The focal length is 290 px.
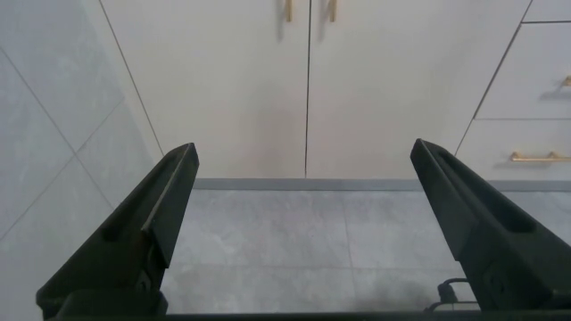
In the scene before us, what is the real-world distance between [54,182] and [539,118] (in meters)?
1.056

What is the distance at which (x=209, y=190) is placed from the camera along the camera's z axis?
102.1cm

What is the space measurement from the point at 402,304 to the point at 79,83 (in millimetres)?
864

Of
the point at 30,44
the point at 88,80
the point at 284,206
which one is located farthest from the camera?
the point at 284,206

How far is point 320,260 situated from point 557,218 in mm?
761

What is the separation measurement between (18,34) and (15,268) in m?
0.343

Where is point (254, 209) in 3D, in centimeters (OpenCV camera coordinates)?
(-9.7, 15.1, 95.8)

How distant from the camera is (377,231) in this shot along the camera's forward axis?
2.862 feet

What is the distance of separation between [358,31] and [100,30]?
51.6 centimetres

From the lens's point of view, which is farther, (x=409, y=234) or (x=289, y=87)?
(x=409, y=234)

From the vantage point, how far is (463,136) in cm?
75.3

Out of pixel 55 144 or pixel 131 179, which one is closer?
pixel 55 144

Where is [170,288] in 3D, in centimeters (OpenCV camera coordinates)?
(-29.9, 33.2, 76.4)

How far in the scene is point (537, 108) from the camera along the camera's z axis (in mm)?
692

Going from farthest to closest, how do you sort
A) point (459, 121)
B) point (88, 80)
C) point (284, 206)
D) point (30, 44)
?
1. point (284, 206)
2. point (459, 121)
3. point (88, 80)
4. point (30, 44)

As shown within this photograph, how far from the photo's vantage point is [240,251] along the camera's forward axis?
84.4cm

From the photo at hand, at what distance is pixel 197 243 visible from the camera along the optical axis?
2.841ft

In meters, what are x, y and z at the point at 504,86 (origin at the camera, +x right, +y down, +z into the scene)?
(0.499, -0.172, 0.650)

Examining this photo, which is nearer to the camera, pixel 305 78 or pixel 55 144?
pixel 55 144

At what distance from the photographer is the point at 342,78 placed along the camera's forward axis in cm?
64.4

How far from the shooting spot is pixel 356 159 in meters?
0.825

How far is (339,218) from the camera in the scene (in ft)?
2.993

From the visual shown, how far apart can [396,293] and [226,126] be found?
612 mm
